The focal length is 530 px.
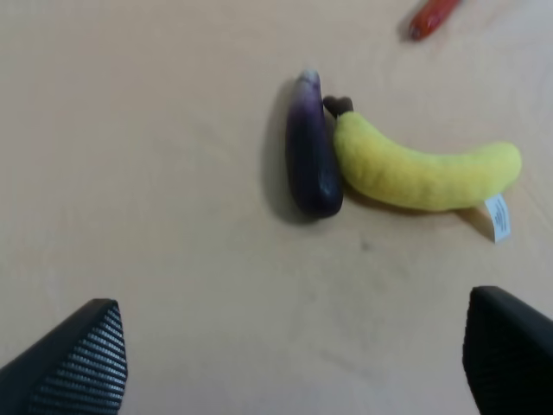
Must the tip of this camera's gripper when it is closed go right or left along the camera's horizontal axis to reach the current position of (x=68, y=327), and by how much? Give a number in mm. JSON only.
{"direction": "left", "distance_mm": 44}

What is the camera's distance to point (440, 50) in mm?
553

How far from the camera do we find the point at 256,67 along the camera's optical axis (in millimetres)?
514

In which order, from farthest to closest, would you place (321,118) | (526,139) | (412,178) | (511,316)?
(526,139) → (321,118) → (412,178) → (511,316)

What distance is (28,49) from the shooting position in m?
0.491

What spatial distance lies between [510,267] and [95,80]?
39.8 cm

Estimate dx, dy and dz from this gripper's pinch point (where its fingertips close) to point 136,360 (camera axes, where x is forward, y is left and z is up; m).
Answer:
(0.255, 0.104, -0.079)

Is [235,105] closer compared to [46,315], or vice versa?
[46,315]

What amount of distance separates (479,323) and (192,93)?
1.375 ft

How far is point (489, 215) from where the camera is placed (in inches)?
17.73

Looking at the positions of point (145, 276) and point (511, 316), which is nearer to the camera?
point (511, 316)

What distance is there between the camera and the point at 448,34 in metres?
0.565

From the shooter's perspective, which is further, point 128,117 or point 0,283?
point 128,117

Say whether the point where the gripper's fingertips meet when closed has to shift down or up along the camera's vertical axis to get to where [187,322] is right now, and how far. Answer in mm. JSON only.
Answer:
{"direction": "down", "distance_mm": 57}

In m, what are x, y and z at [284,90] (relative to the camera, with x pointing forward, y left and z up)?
(0.505, -0.006, 0.113)

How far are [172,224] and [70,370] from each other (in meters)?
0.338

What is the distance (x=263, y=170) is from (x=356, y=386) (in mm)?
192

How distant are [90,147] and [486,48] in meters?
0.411

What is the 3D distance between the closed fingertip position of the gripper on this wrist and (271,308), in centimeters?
28.8

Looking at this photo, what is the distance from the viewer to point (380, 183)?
0.429m

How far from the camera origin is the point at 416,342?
403 millimetres

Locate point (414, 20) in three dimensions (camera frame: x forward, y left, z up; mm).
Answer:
(545, -139, 193)

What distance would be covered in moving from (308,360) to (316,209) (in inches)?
4.49

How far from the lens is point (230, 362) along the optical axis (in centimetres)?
38.1

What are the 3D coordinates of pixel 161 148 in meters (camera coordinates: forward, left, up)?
(0.460, 0.103, 0.053)

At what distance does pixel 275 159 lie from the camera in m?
0.468

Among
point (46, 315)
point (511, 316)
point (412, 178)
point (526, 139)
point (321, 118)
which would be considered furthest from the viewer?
point (526, 139)
